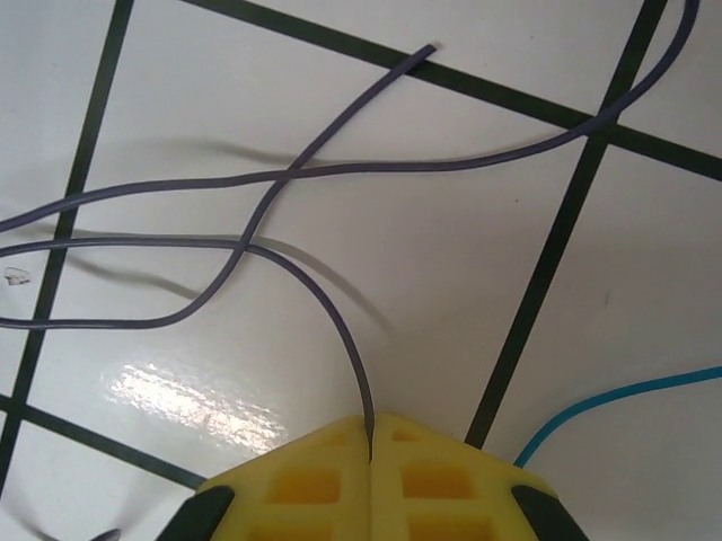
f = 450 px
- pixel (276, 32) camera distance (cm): 9
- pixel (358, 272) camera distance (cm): 9
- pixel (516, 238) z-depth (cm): 9
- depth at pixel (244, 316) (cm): 10
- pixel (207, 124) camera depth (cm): 9
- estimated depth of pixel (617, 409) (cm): 9
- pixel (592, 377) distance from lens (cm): 9
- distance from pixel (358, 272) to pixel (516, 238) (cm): 3
